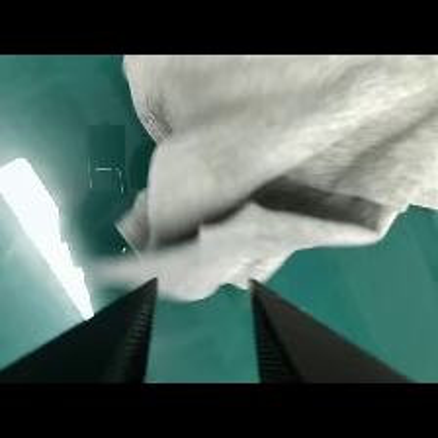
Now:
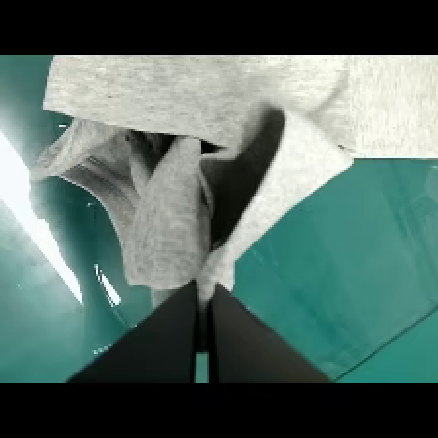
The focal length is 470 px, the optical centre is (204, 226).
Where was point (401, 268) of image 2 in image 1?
out of view
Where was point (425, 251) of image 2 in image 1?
out of view
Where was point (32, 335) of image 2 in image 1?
out of view
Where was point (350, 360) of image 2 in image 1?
out of view
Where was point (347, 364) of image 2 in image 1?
out of view
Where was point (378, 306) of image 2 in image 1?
out of view
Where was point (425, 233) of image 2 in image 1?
out of view
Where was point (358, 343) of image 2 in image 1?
out of view
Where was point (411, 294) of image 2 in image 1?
out of view
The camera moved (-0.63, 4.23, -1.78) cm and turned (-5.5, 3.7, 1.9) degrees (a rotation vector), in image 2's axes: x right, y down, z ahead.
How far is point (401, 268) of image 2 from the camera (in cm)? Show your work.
Match in image 1: out of view, so can't triangulate
Depth by eye ≈ 40.9 cm
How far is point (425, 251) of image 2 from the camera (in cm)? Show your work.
Match in image 1: out of view, so can't triangulate
Depth by eye ≈ 41.3 cm
